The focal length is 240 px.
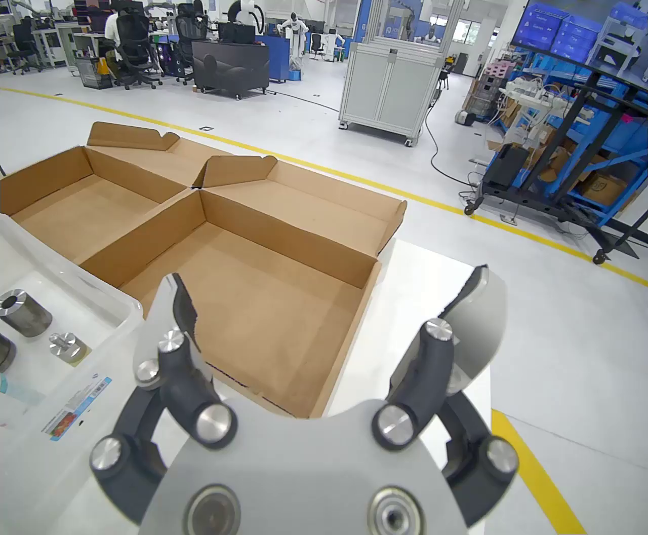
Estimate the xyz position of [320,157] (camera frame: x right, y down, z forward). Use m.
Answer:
(0.039, -0.945, 2.262)

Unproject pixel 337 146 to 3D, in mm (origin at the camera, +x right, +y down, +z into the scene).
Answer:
(223, -1157, 2495)

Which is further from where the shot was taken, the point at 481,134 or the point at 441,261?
the point at 481,134

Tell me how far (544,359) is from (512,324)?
0.191 metres

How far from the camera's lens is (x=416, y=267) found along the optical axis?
17.89 inches

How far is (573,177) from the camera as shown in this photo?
154.5 centimetres

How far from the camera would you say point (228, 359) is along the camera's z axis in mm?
292

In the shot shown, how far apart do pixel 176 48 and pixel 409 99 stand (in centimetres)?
403.6

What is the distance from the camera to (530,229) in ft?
5.738

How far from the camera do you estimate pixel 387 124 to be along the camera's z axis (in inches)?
108.20

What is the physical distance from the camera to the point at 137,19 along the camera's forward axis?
321.5cm

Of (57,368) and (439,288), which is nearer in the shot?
(57,368)

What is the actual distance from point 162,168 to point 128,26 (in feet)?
15.862

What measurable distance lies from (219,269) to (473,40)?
7.314m

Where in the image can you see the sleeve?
(23,311)

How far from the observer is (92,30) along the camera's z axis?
126.22 inches

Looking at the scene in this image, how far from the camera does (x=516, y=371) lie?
0.957 m

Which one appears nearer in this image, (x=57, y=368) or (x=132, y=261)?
(x=57, y=368)
